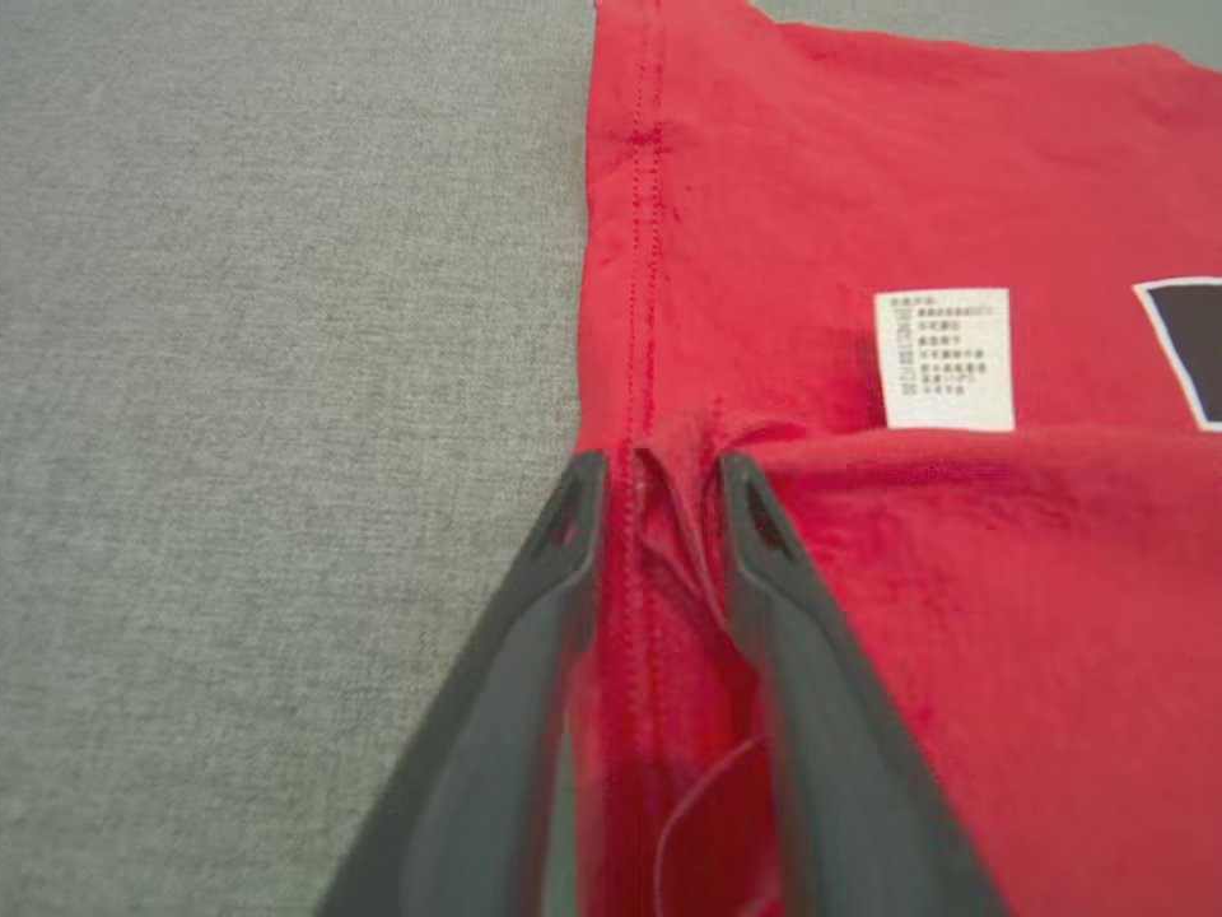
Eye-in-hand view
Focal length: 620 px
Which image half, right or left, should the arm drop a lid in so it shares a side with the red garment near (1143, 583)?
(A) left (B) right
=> B
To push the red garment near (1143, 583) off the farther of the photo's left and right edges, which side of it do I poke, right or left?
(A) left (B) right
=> B
